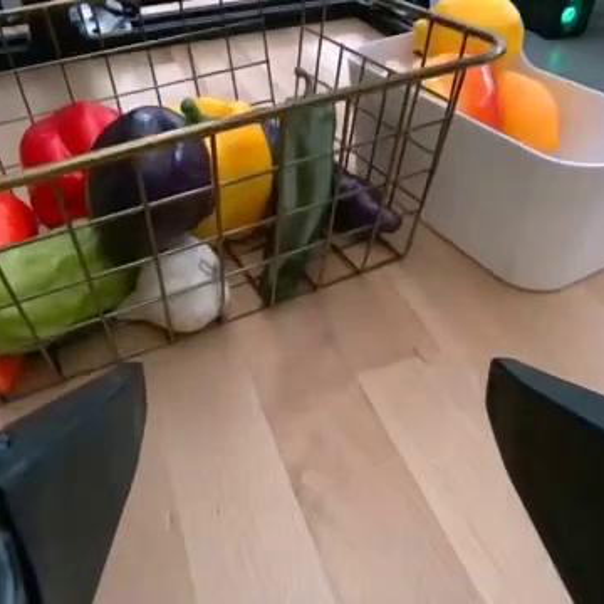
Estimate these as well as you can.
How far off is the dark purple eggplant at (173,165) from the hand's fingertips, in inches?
Roughly 6.1 in.
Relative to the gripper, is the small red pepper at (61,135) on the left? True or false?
true
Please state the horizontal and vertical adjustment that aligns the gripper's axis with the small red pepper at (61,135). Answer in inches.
To line the gripper up with the small red pepper at (61,135) in its own frame, it should move 5.1 in left and 1.5 in up.
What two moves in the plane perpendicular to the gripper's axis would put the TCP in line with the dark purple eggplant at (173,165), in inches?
Move the gripper 1.9 in left and 1.2 in up.
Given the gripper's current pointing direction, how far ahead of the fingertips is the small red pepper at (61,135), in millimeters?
Around 235 mm forward.
